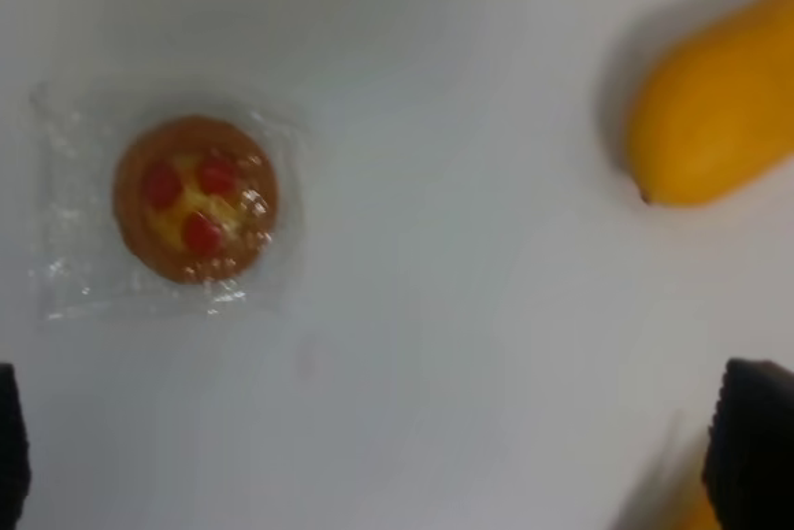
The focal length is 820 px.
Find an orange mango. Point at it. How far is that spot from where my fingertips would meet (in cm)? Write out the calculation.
Where the fingertips would meet: at (385, 427), depth ≈ 12.0 cm
Orange mango: at (720, 102), depth ≈ 32.0 cm
Ahead = object depth - fingertip depth = 32.0 - 12.0 = 20.0 cm
Right of the fingertips ≈ 13.7 cm
Down from the fingertips ≈ -7.4 cm
Straight-line distance = sqrt(ahead^2 + right^2 + down^2) = sqrt(20.0^2 + 13.7^2 + (-7.4)^2) = 25.3 cm
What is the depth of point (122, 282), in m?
0.386
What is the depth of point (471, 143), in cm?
38.3
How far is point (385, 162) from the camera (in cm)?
38.6
